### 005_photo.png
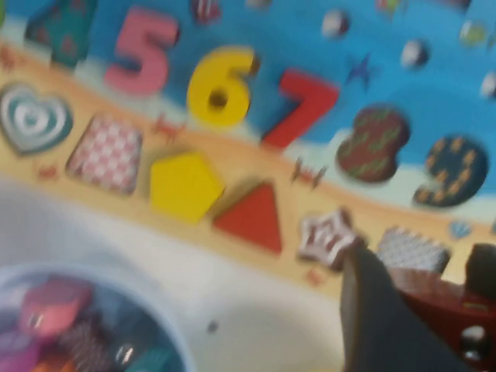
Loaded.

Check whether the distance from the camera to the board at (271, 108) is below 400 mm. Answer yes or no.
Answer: Yes.
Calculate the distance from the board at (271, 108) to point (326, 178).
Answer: 45 mm.
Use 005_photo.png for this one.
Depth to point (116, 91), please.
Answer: 231 mm.
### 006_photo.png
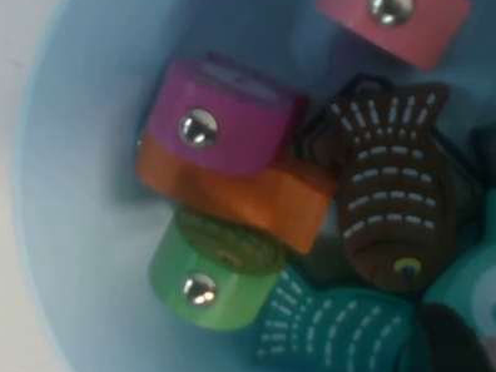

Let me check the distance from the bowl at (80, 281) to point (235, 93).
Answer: 46 mm.
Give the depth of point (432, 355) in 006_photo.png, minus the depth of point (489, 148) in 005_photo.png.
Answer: -129 mm.
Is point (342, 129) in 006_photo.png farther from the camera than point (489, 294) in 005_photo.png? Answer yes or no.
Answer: Yes.
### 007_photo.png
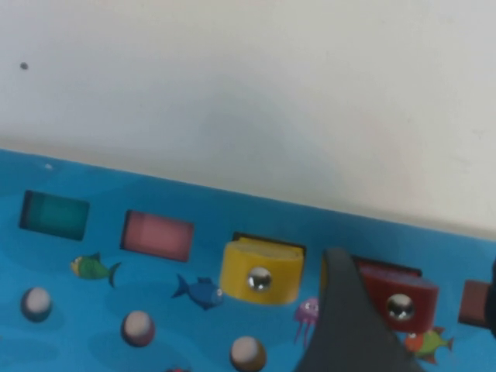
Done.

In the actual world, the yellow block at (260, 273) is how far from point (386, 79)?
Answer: 82 mm.
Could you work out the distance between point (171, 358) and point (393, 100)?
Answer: 110 mm.
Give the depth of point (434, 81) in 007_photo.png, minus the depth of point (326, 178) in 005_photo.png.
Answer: -81 mm.
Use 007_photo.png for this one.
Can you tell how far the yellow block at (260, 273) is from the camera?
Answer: 115 mm.
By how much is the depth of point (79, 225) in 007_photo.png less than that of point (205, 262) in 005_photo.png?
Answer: 92 mm.
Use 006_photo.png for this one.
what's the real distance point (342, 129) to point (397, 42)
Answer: 29 mm.
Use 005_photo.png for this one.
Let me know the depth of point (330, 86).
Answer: 226 mm.
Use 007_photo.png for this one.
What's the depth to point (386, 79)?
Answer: 155 mm.
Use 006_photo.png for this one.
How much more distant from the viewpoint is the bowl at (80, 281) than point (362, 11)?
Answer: 22 mm.
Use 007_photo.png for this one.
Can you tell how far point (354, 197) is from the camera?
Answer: 157 mm.
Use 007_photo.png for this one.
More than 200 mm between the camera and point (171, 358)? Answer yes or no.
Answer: No.
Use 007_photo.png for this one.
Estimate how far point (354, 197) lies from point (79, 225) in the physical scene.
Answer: 91 mm.
